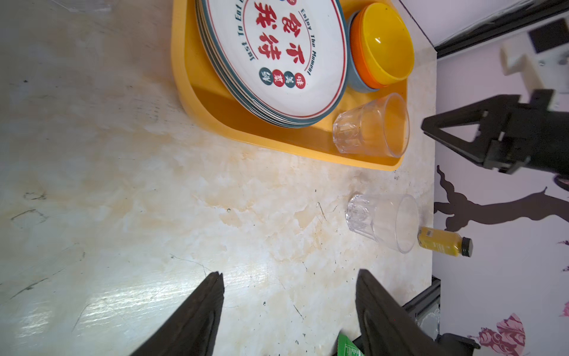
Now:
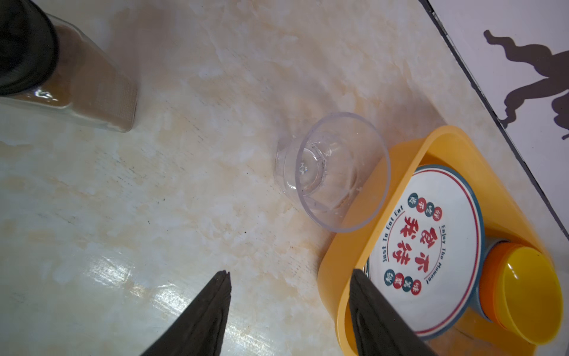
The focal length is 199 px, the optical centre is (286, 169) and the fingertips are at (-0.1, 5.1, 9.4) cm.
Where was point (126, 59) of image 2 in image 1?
out of view
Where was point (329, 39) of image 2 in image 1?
out of view
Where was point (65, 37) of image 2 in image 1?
out of view
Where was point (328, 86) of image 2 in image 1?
out of view
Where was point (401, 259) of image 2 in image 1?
[271, 54]
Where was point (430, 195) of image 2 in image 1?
out of view
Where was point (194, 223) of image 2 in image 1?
out of view
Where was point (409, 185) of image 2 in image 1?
out of view
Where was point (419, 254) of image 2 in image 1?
[289, 46]
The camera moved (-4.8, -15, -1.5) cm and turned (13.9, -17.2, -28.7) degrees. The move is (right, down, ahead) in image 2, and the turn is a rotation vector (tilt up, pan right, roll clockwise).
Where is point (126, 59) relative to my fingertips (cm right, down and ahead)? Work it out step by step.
Same point in image 1: out of view, so can't triangulate
Depth by eye ≈ 17.4 cm
Right of the camera ≈ -14.1 cm
Down from the camera ≈ -9.0 cm
Offset = (right, down, depth) − fingertips = (-14.1, -9.0, 17.4) − (-0.1, 5.1, 9.4) = (-14.0, -14.1, 8.0) cm
If I closed now, would that point be between the fingertips? no
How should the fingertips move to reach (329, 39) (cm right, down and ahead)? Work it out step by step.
Same point in image 1: out of view, so can't triangulate
Depth by eye ≈ 24.2 cm
Right of the camera ≈ 5.2 cm
Down from the camera ≈ -14.8 cm
Offset = (right, down, depth) − fingertips = (5.2, -14.8, 24.2) − (-0.1, 5.1, 9.4) = (5.3, -19.9, 14.8) cm
If I closed now, would that point be between the fingertips? no
